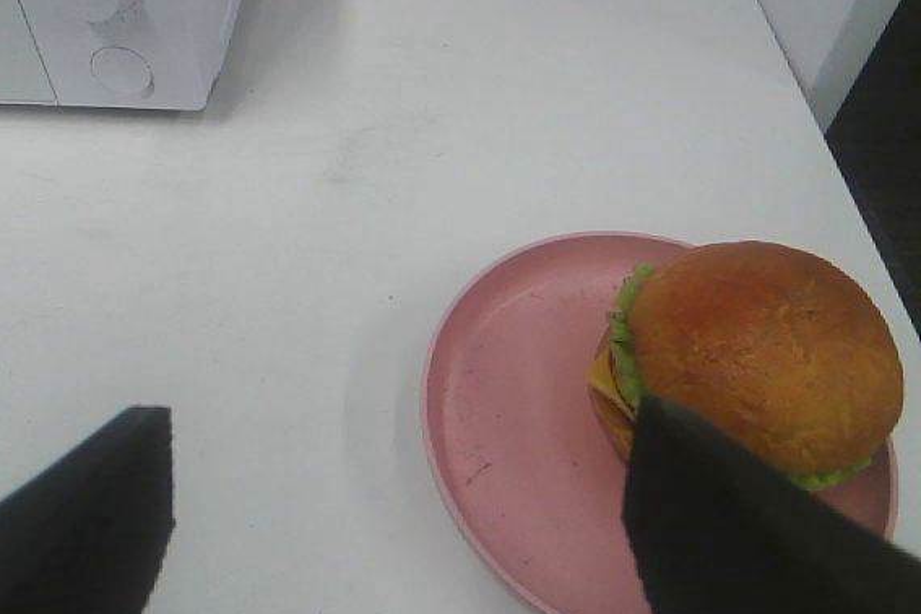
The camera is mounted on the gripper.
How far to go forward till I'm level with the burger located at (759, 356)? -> 0.17 m
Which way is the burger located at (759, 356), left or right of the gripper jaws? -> right
